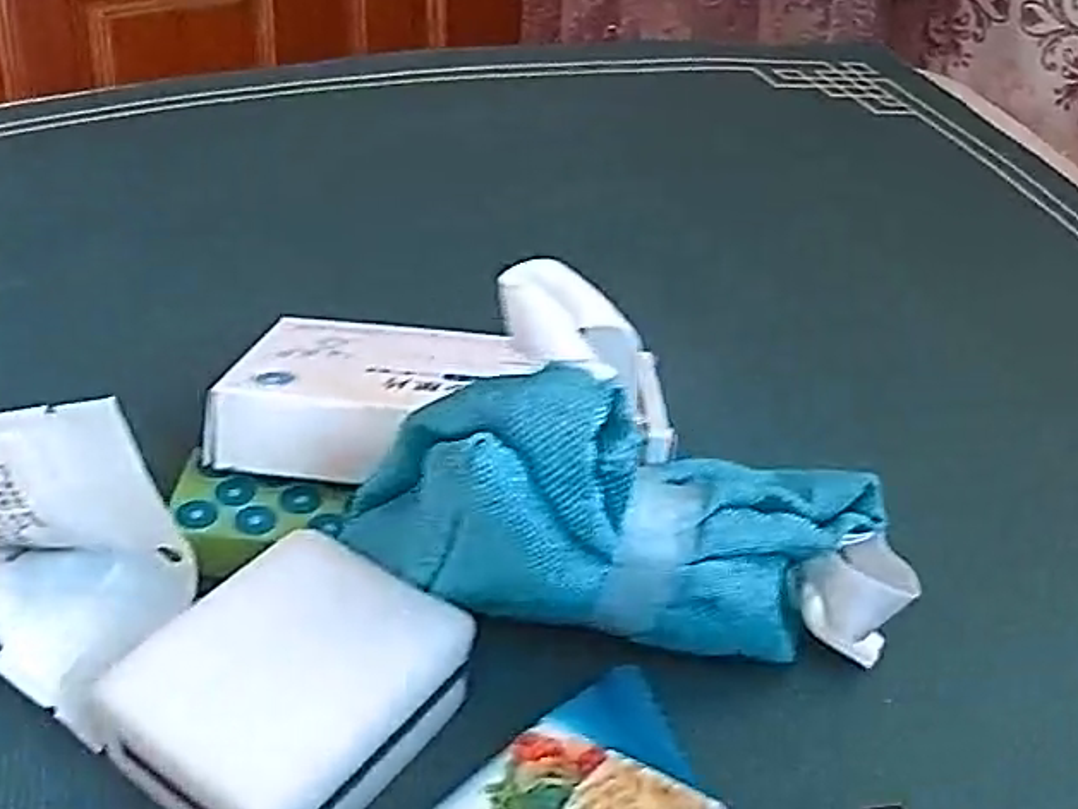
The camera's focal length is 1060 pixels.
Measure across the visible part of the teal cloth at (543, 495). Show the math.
Real size ≈ 8.4 cm
Edges: (394, 441), (789, 585)
Size in pixels = √((789 − 394)² + (585 − 441)²) = 420 px
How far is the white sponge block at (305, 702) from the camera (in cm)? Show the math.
Real size ≈ 4.9 cm
Edges: (201, 600), (387, 782)
Size in pixels = √((387 − 201)² + (782 − 600)²) = 260 px
Distance from the camera = focal length × real size / size in pixels = 1060 × 4.9 / 260 = 20.0 cm
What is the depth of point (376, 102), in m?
0.452
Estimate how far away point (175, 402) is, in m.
0.288
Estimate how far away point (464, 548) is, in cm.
18.7
